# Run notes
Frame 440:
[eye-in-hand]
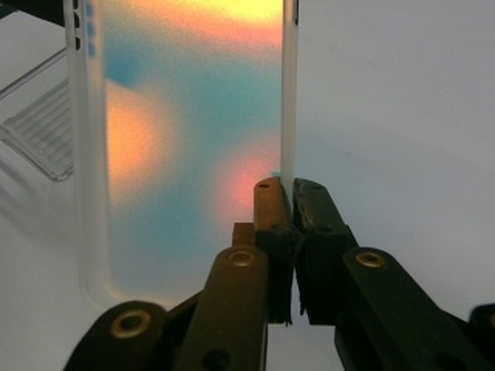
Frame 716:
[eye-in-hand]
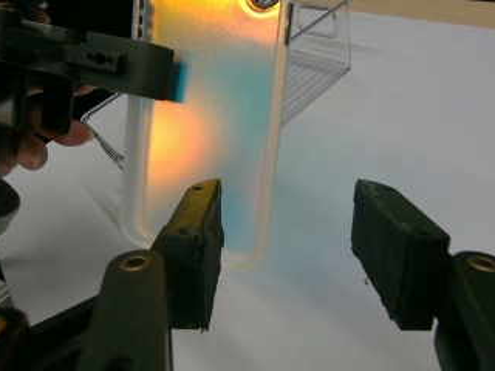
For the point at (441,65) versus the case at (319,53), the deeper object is the case at (319,53).
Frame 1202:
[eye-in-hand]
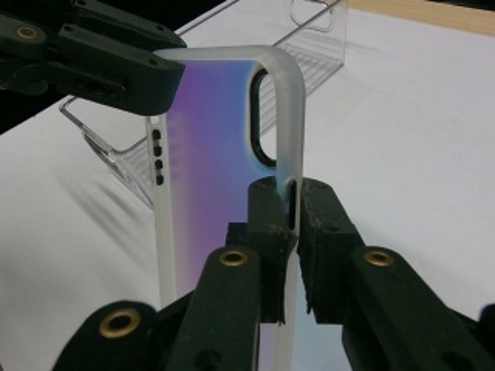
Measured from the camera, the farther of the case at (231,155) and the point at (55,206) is the point at (55,206).
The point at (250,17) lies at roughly 46.2 centimeters from the camera.
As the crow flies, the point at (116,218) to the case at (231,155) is 20.1 centimeters.
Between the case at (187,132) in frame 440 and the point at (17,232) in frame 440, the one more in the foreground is the case at (187,132) in frame 440.
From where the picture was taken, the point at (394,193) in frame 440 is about 20.2 centimeters away.
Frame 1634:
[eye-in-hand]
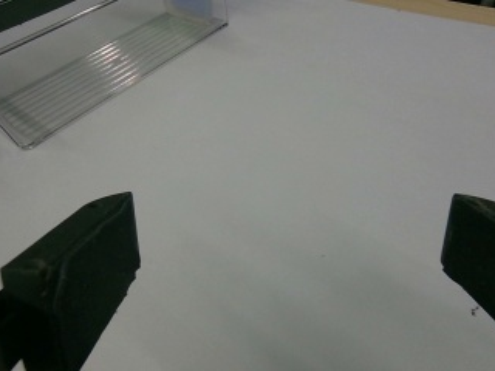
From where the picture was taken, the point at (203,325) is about 16.8 centimeters away.
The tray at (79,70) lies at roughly 34.7 centimeters from the camera.
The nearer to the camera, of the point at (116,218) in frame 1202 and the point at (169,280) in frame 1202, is the point at (169,280) in frame 1202.
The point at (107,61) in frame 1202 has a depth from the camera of 10.9 centimeters.
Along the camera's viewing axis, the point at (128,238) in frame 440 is 10.5 centimeters out.
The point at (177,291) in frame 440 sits 10.6 centimeters from the camera.
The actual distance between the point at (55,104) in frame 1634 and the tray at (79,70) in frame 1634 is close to 5.6 centimeters.
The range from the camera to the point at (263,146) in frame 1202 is 30.1 centimeters.
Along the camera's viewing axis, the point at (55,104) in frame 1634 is 31.2 centimeters out.
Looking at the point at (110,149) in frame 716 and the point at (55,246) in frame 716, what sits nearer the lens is the point at (110,149) in frame 716.
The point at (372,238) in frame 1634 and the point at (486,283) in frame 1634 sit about 11.2 centimeters from each other.
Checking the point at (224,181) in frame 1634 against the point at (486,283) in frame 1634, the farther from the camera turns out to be the point at (224,181) in frame 1634.
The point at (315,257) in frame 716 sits 22.7 centimeters from the camera.
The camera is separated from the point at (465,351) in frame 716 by 5.9 centimeters.
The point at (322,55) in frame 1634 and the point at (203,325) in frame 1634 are 26.3 centimeters apart.
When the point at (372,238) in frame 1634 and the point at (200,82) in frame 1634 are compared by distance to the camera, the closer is the point at (372,238) in frame 1634.
